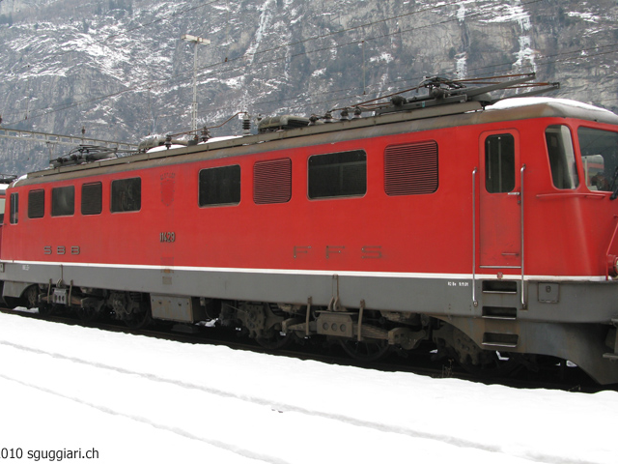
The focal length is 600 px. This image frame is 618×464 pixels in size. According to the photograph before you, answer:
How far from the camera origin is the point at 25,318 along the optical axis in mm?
13975

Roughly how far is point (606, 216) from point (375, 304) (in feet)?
10.7

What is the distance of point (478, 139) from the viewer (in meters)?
7.73

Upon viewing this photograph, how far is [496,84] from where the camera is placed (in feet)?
26.8

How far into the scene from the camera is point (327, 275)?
9215 millimetres

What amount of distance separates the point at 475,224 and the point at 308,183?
290cm

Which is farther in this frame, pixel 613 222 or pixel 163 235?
pixel 163 235

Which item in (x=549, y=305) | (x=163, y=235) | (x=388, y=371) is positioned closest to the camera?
(x=549, y=305)

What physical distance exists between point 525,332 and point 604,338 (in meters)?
0.95

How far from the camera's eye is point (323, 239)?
929cm

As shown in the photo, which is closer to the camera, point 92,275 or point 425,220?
point 425,220

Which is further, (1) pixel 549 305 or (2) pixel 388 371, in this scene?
(2) pixel 388 371

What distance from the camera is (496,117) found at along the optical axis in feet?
25.1

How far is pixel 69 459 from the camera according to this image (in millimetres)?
5117

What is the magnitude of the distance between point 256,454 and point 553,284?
13.6 feet

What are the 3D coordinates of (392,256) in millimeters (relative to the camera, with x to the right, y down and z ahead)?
(1181, 348, 8501)

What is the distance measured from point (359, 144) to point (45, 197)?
32.1 feet

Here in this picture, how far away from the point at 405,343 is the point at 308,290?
1722 mm

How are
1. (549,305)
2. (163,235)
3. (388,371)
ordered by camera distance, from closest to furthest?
1. (549,305)
2. (388,371)
3. (163,235)

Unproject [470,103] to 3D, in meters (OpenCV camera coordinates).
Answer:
(2.14, -1.69, 7.93)

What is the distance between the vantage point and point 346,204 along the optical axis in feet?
29.5

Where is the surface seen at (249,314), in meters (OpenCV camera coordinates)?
(-1.06, 1.48, 10.82)

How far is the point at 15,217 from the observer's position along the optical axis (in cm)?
1651
